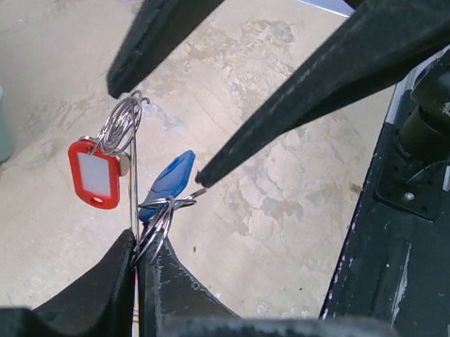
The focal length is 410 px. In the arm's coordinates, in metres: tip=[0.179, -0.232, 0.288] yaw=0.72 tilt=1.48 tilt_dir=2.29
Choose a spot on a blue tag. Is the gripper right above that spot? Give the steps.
Blue tag: pixel (170, 184)
Where the gripper would land: (144, 233)
Gap right in the image ≈ 0.009 m
Gap up in the image ≈ 0.015 m
Image right, in the arm's axes = (cos(yaw), sin(yaw)) = (cos(0.72), sin(0.72)) = (0.752, 0.659)
Image up, in the arm's axes = (-sin(yaw), cos(yaw)) = (-0.659, 0.752)
Move = gap right × image right + gap up × image up = 0.009 × (0.752, 0.659) + 0.015 × (-0.659, 0.752) = (-0.003, 0.017) m
New position = tip + move = (0.179, -0.232) + (-0.003, 0.017) = (0.176, -0.215) m
Distance to move = √((-0.003)² + 0.017²) = 0.017 m
Lined up (within 0.02 m)? 0.017 < 0.02, so yes
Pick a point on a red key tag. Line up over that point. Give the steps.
Red key tag: pixel (94, 167)
Where the gripper would land: (144, 233)
Gap right in the image ≈ -0.018 m
Gap up in the image ≈ 0.019 m
Image right, in the arm's axes = (cos(yaw), sin(yaw)) = (cos(0.72), sin(0.72)) = (0.752, 0.659)
Image up, in the arm's axes = (-sin(yaw), cos(yaw)) = (-0.659, 0.752)
Move = gap right × image right + gap up × image up = -0.018 × (0.752, 0.659) + 0.019 × (-0.659, 0.752) = (-0.026, 0.002) m
New position = tip + move = (0.179, -0.232) + (-0.026, 0.002) = (0.153, -0.230) m
Distance to move = √((-0.026)² + 0.002²) = 0.026 m
Lined up before the move (within 0.02 m)? 0.026 ≥ 0.02, so no
